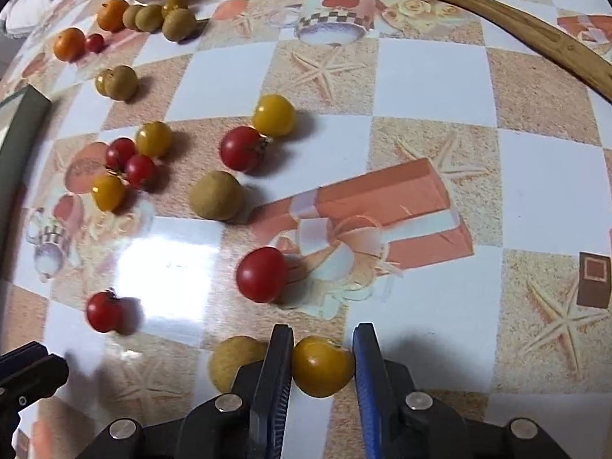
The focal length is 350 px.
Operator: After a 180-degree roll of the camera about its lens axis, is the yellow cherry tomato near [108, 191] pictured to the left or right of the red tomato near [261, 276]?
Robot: Right
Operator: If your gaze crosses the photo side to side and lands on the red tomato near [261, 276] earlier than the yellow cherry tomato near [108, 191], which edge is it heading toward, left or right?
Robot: Left
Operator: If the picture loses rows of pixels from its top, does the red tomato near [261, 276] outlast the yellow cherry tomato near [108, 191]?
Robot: Yes
